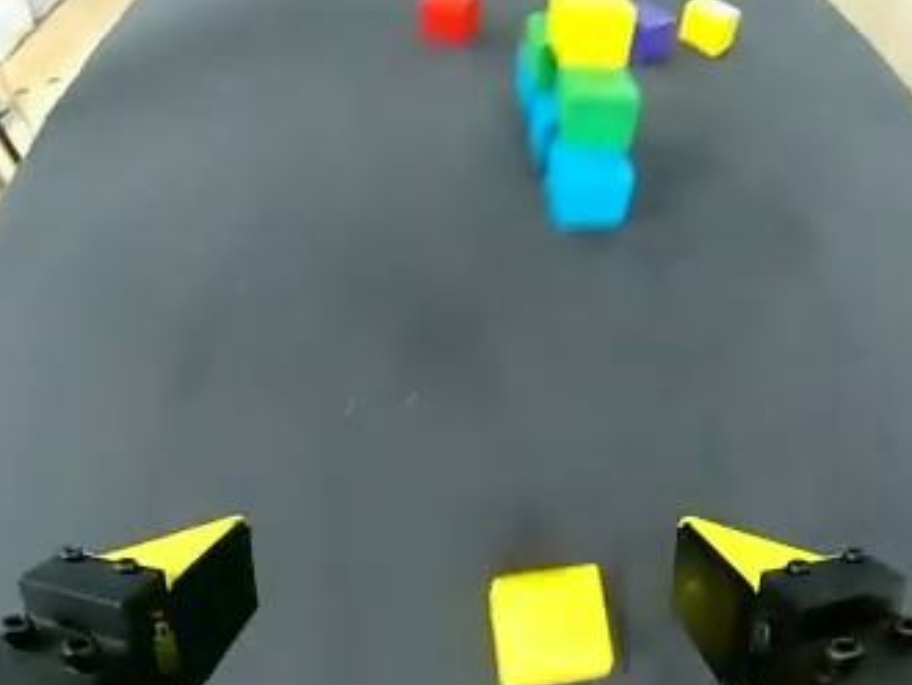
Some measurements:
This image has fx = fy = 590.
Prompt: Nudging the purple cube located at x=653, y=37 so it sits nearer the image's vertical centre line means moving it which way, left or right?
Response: left

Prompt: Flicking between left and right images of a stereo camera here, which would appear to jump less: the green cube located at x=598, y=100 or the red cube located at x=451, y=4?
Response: the red cube

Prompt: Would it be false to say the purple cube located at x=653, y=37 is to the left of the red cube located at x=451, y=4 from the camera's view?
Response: yes

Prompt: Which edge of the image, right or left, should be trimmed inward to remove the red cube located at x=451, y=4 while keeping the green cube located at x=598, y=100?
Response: left

